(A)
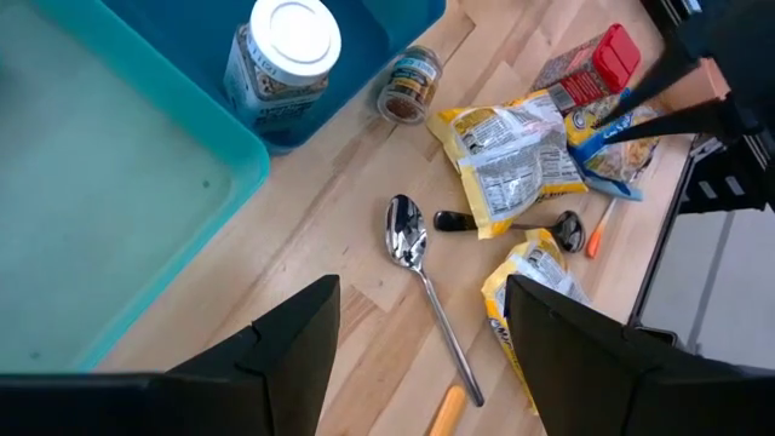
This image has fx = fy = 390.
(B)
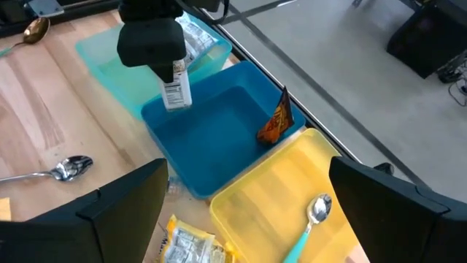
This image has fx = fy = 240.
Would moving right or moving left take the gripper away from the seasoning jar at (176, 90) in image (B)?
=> Right.
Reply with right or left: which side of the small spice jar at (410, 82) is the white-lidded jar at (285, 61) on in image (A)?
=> Left.
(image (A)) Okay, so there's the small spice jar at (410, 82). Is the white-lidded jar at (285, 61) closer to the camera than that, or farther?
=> Closer.
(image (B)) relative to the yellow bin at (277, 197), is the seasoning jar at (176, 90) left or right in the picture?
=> Left.
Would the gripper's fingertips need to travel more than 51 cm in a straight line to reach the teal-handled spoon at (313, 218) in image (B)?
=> No.
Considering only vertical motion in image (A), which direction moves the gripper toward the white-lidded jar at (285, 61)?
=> Up.
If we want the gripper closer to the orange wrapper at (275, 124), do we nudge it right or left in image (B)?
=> Right.
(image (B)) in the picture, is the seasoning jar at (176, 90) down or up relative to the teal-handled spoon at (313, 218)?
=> Up.
